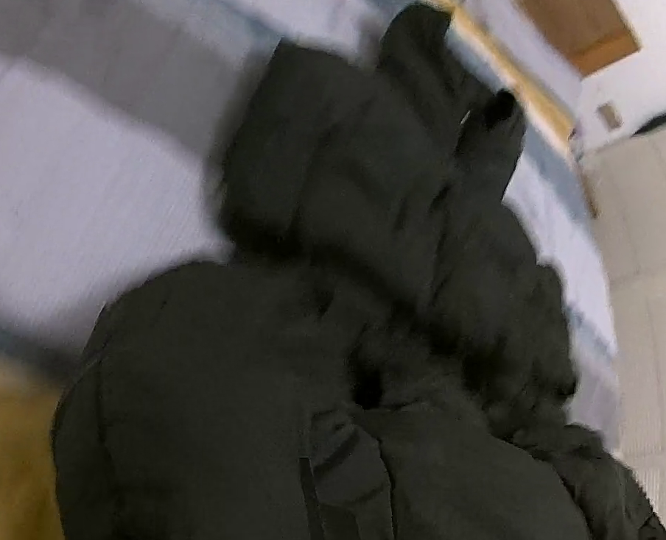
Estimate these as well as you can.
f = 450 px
depth from camera for the spot at pixel [62, 253]
A: 226 mm
B: 461 mm
A

depth from camera for the spot at pixel [79, 121]
A: 271 mm
B: 478 mm
A

depth from camera for the spot at pixel [69, 318]
A: 218 mm
B: 389 mm
A

depth from camera for the spot at pixel [178, 129]
A: 1164 mm
B: 2182 mm
C: 621 mm
D: 331 mm
D

depth from camera for the spot at pixel [564, 146]
A: 1357 mm
B: 2188 mm
A

